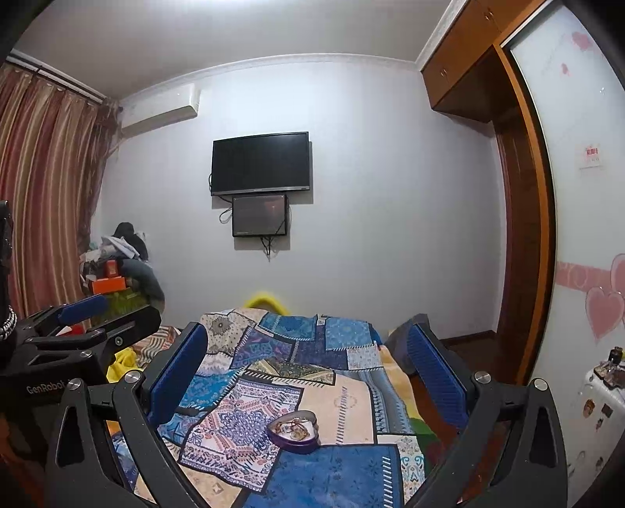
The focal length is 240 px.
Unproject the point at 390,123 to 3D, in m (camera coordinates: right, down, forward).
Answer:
(0.676, -1.064, 1.599)

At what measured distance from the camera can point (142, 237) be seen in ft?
5.74

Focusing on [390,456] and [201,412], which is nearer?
[390,456]

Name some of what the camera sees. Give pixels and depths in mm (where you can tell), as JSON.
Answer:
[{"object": "corner stand", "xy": [117, 269], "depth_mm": 1389}, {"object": "white cabinet", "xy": [598, 395]}]

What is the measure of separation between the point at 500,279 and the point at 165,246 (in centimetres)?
293.5

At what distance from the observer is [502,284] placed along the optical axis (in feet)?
5.31

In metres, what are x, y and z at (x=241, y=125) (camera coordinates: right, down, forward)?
(-0.493, -1.050, 1.650)

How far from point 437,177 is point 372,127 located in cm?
64.5

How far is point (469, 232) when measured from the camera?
165.0 cm

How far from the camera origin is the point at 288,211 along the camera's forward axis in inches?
66.64

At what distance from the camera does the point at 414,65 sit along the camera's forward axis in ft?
4.98

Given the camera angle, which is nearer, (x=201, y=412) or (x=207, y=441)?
(x=207, y=441)

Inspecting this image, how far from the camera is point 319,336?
3.284 ft

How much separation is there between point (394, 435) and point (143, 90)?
307.7 cm

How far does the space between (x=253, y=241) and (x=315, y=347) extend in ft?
3.33

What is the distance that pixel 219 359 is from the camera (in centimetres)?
74.2

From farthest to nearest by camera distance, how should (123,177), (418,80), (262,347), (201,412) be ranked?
1. (123,177)
2. (418,80)
3. (262,347)
4. (201,412)

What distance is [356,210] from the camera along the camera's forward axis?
1676mm
